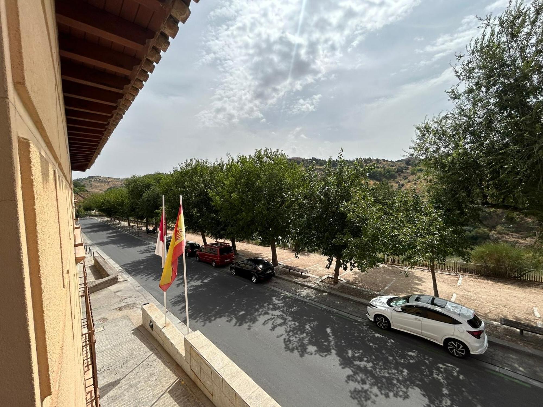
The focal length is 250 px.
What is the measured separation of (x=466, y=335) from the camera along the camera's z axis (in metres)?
7.46

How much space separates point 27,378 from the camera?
2.24ft

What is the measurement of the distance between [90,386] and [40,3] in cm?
734

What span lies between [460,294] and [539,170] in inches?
281

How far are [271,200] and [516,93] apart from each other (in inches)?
444

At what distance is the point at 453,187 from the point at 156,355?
40.4 feet

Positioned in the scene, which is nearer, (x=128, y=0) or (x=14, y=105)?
(x=14, y=105)

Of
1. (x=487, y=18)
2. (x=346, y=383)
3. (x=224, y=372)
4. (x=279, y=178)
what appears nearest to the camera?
(x=224, y=372)

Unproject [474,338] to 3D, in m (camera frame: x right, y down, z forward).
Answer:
(6.06, 4.02, 7.38)

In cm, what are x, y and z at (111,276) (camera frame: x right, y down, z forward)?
(-939, 426, 1452)

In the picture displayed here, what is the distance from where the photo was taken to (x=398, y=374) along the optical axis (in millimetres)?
7148

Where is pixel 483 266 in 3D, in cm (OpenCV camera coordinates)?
(1270, 377, 1485)

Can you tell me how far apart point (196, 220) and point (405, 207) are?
1547 centimetres

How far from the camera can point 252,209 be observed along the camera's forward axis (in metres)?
15.2

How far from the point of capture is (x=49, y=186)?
1.36 m

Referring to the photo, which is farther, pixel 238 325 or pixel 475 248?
pixel 475 248

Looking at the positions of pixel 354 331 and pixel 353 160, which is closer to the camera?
pixel 354 331

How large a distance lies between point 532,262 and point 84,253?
20.9m

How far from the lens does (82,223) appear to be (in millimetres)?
55438

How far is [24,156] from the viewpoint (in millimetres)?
751

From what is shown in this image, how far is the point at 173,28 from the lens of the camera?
9.36 feet

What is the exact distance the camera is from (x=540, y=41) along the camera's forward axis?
25.5 ft

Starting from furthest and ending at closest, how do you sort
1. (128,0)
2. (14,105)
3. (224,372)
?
(224,372) → (128,0) → (14,105)
